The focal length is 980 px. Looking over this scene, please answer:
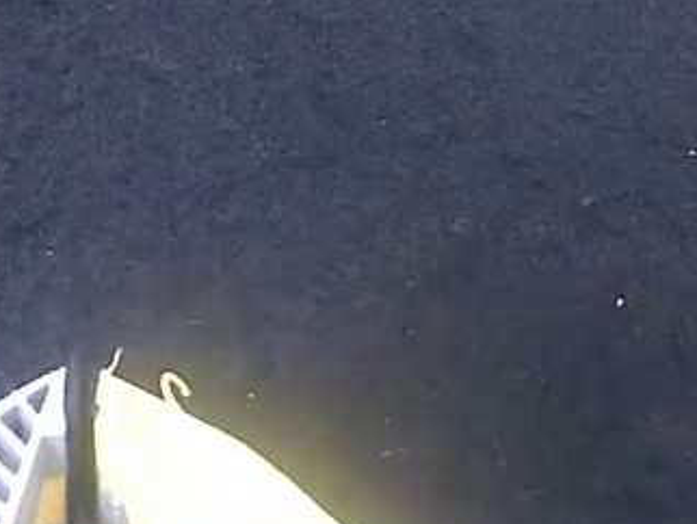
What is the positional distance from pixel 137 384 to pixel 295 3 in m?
0.106

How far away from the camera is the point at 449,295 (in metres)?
0.210

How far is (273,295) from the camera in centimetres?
20.0

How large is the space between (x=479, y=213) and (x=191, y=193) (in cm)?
6.3

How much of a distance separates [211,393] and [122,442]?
0.075m

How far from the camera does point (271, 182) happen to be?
0.212 m

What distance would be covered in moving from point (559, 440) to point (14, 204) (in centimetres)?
11.8

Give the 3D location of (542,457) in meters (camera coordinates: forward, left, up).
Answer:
(0.200, -0.037, -0.038)

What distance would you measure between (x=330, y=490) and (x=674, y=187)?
10.9 centimetres

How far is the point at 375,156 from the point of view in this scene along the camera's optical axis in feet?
0.726

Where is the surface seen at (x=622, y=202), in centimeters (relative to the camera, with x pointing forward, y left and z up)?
(23.2, -5.9, 1.3)

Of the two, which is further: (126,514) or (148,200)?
(148,200)

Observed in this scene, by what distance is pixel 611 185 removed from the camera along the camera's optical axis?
0.765ft

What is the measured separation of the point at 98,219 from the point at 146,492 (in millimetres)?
104

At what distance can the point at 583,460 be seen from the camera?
0.662ft

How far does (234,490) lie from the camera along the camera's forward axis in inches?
4.11

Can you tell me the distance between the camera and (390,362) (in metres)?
0.200

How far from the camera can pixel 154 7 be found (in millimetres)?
229

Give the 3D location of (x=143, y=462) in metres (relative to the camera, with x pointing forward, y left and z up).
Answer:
(0.109, 0.023, -0.023)

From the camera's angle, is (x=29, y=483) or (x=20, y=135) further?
(x=20, y=135)
